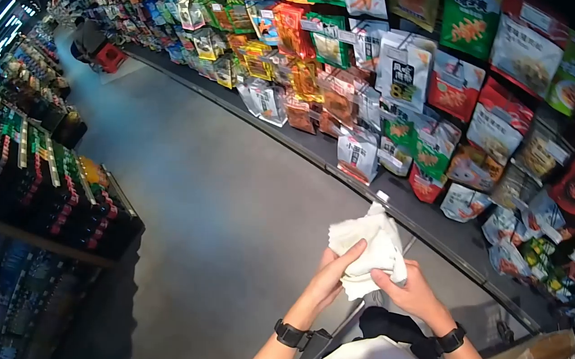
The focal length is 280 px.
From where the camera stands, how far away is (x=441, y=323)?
35.3 cm

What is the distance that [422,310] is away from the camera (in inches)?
14.39

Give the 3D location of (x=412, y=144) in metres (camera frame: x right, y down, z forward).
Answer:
(0.556, -0.167, 1.147)

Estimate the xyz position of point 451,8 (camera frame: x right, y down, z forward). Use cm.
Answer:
(43.2, -46.3, 53.5)

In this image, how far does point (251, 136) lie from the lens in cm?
194.8

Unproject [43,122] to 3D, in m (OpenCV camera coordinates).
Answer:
(-2.922, -0.789, 2.340)

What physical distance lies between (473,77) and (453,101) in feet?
0.443

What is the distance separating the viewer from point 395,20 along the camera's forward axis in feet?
2.714

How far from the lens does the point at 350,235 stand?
0.461 m

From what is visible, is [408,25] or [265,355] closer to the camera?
[265,355]

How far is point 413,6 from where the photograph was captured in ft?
2.191

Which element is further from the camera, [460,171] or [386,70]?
[460,171]

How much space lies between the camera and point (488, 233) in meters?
1.136

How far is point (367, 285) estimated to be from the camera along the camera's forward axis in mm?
404

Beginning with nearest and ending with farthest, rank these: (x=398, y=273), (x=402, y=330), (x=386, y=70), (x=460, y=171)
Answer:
(x=398, y=273) → (x=402, y=330) → (x=386, y=70) → (x=460, y=171)

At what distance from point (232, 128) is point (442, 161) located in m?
1.468

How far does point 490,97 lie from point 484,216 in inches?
33.38

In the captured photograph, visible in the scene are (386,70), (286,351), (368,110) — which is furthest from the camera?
(368,110)

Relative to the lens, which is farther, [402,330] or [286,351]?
[402,330]

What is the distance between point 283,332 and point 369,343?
6.43 inches

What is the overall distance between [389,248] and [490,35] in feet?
2.123

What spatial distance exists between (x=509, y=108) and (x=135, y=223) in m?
2.333

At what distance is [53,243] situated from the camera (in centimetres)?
148.1
